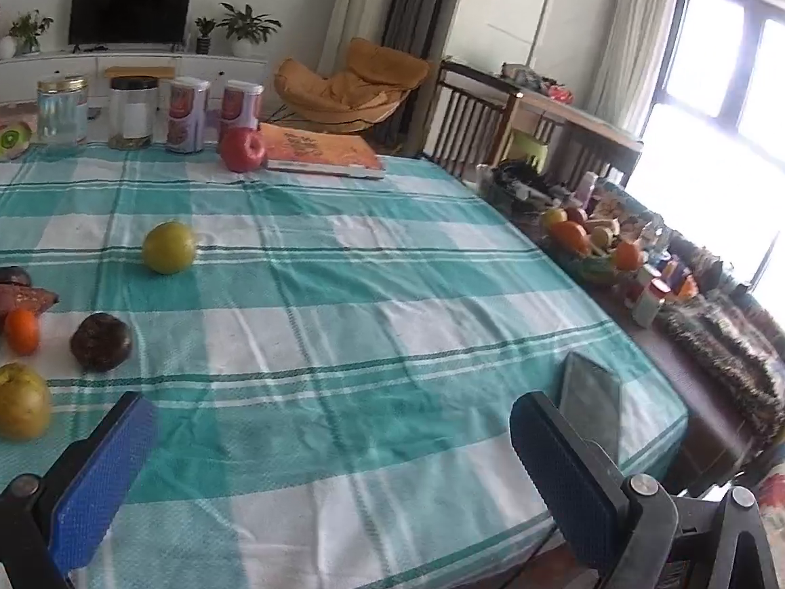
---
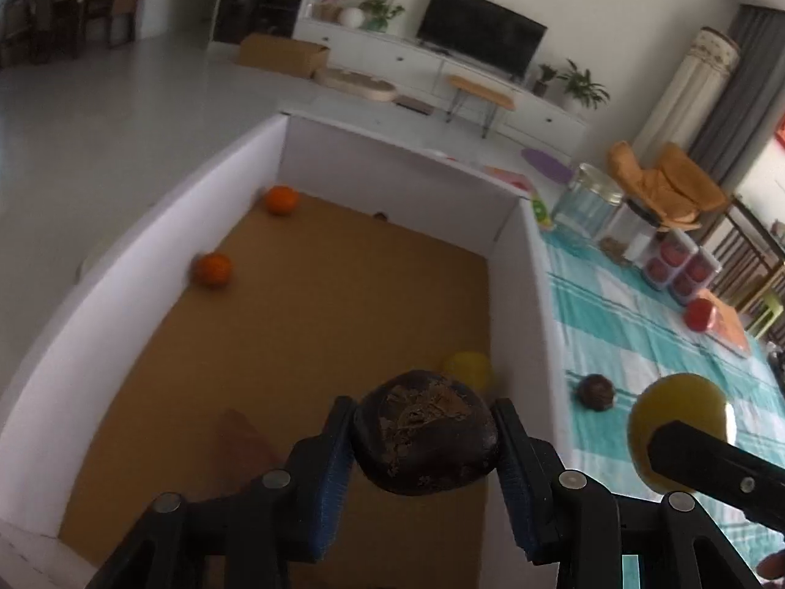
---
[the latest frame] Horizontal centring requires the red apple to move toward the left.
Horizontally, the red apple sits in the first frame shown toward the left.
